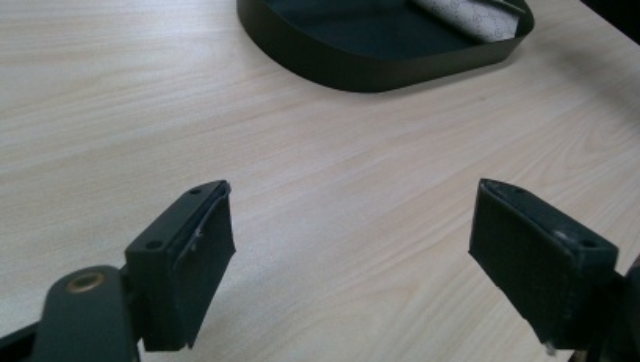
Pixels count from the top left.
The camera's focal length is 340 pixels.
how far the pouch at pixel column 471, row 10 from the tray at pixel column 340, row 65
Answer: Roughly 18 centimetres.
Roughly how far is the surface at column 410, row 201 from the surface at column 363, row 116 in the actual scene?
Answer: They're about 6 centimetres apart.
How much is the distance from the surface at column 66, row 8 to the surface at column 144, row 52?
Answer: roughly 5 centimetres
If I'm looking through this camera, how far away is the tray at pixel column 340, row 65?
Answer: Looks like 21 centimetres.
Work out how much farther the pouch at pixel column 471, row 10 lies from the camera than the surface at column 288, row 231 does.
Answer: 15 centimetres more distance.
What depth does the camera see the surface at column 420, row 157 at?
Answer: The camera is 21 centimetres from the surface at column 420, row 157.
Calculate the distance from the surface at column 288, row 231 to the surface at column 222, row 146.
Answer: My estimate is 6 centimetres.
